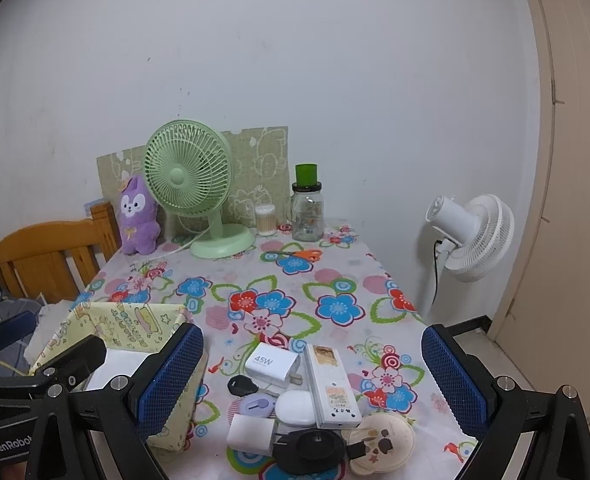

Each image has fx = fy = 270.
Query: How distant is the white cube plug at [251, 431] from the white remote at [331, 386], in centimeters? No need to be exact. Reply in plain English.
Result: The straight-line distance between the white remote at [331, 386] and the white cube plug at [251, 431] is 10 cm.
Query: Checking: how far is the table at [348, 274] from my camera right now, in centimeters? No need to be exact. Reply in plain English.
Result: The table at [348, 274] lies at roughly 52 cm from the camera.
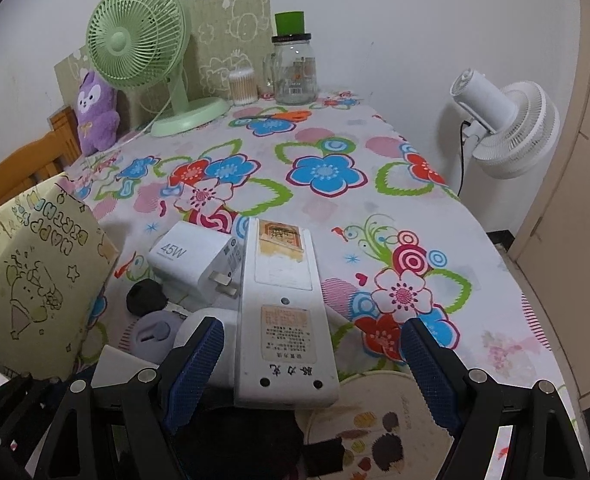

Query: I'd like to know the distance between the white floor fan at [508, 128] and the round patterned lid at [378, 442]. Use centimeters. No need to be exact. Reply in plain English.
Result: In the real scene, the white floor fan at [508, 128] and the round patterned lid at [378, 442] are separated by 65 cm, point to point.
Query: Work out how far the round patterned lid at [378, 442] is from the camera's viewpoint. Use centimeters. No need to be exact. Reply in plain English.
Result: From the look of it, the round patterned lid at [378, 442] is 9 cm from the camera.
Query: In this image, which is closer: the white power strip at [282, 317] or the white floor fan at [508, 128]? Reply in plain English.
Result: Of the two, the white power strip at [282, 317] and the white floor fan at [508, 128], the one nearest the camera is the white power strip.
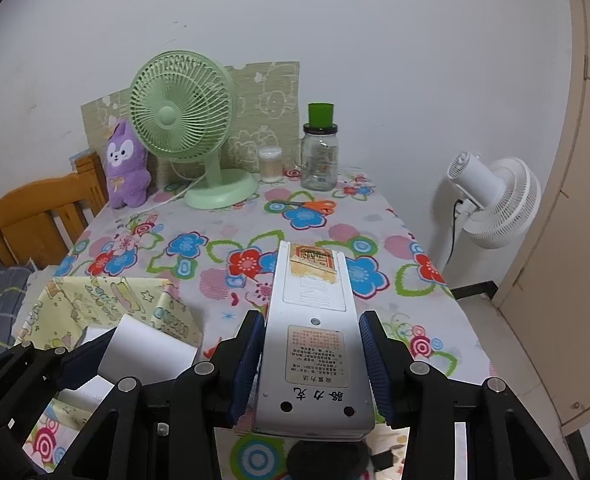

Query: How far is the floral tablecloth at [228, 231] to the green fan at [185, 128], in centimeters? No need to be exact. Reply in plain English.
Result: Measured in 3D, the distance from the floral tablecloth at [228, 231] to the green fan at [185, 128] is 20 cm.
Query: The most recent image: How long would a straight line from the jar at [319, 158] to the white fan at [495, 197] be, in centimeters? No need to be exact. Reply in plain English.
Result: The Euclidean distance from the jar at [319, 158] to the white fan at [495, 197] measures 48 cm.
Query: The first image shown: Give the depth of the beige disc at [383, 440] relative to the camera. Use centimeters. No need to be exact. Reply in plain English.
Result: The distance from the camera to the beige disc at [383, 440] comes out to 20 cm.
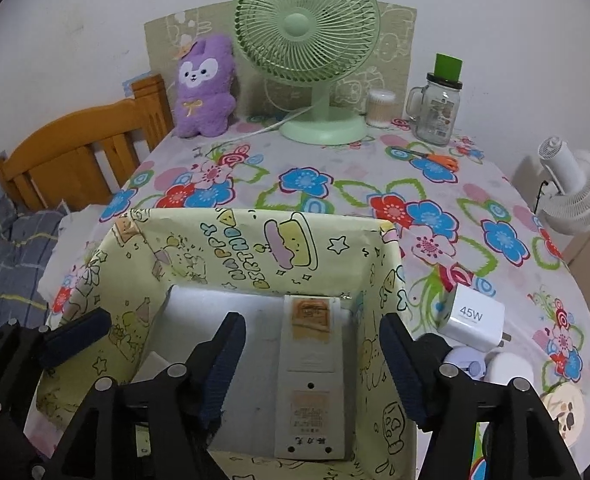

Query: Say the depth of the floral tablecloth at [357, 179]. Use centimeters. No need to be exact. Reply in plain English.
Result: In camera coordinates, the floral tablecloth at [357, 179] has a depth of 36 cm.
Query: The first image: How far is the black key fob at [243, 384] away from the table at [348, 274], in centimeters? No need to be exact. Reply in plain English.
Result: The 3D distance between the black key fob at [243, 384] and the table at [348, 274] comes to 31 cm.
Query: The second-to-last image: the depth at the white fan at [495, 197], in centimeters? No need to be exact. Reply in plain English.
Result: The estimated depth of the white fan at [495, 197] from the camera is 55 cm.
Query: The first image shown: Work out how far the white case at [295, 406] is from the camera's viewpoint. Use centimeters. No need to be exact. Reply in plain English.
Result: The white case at [295, 406] sits 25 cm from the camera.
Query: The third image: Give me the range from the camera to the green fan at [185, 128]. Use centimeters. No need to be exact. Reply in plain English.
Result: Looking through the camera, the green fan at [185, 128] is about 39 cm away.
